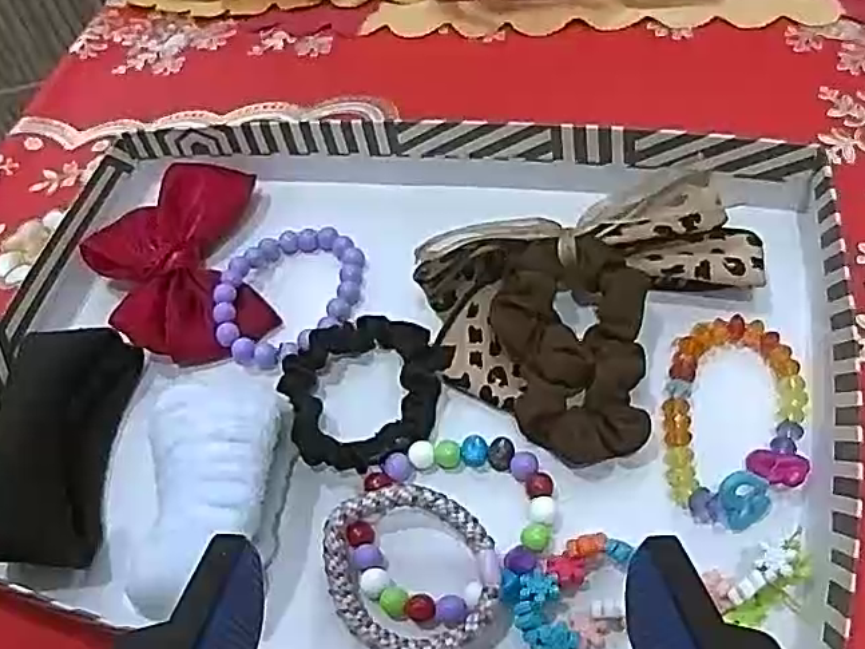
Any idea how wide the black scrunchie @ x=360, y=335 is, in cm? It's about 6.1 centimeters across.
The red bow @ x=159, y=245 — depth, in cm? About 34.9 centimeters from the camera.
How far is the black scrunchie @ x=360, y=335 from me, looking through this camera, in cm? The depth is 31.1 centimeters.
